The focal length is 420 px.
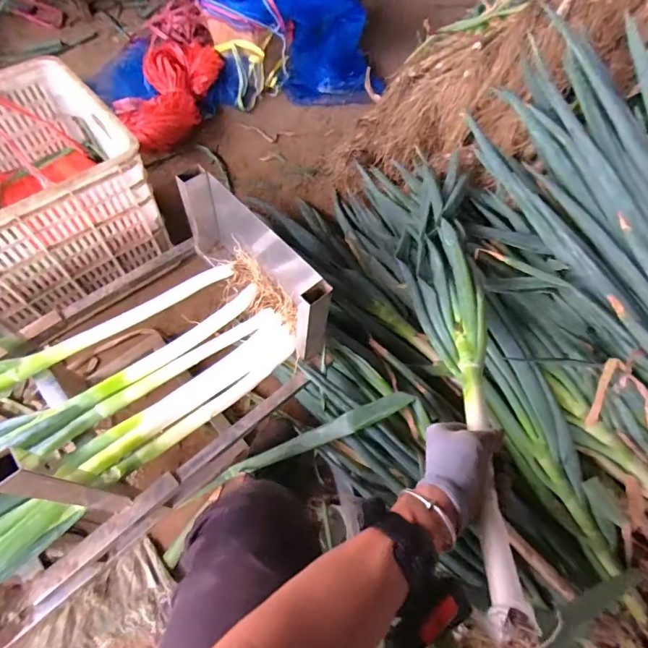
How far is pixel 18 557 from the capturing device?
45.8 centimetres

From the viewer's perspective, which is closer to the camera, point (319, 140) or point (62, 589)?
point (62, 589)

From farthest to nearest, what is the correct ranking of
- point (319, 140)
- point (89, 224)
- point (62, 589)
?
point (319, 140), point (89, 224), point (62, 589)

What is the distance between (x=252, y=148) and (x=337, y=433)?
0.81 m

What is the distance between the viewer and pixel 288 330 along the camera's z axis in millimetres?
645

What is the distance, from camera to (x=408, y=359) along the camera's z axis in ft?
2.45

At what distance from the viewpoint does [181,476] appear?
0.56m

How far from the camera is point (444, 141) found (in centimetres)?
93.8

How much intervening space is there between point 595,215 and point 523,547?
0.51m

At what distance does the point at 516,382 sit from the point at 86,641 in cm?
76.3

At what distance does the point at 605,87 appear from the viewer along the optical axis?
636 millimetres

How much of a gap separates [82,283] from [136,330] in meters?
0.13

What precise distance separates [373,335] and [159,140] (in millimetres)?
746

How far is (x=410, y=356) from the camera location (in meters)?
0.75

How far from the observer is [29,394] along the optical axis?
0.79m

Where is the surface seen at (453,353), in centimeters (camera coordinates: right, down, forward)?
(17.4, 4.0, 56.2)

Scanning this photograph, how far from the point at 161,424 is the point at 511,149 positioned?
2.476 feet

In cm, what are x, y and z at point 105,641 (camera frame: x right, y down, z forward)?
(-32.4, 47.1, 61.9)

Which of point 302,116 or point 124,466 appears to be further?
point 302,116

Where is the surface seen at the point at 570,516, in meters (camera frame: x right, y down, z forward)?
(0.366, 0.287, 0.620)

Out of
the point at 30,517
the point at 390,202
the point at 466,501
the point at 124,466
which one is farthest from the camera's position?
the point at 390,202

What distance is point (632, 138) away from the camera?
2.114 ft

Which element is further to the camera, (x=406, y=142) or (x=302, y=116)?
(x=302, y=116)
